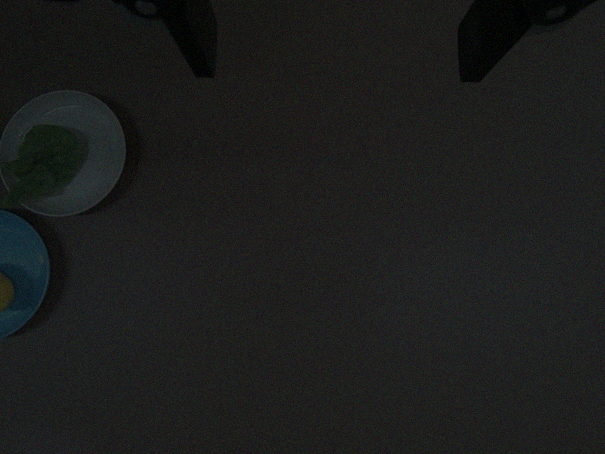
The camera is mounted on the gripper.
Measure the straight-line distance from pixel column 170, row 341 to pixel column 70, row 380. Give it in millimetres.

160 millimetres.

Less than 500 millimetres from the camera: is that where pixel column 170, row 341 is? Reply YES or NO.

NO.

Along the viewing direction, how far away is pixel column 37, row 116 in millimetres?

652 millimetres.

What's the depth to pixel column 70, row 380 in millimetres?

631 millimetres.

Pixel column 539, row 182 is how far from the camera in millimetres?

630 millimetres.

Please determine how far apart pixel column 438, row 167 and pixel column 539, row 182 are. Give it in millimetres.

159 millimetres.

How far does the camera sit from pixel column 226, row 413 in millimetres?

620 millimetres.

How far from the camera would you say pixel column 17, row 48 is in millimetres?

672 millimetres.

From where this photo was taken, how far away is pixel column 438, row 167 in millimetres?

637 millimetres.

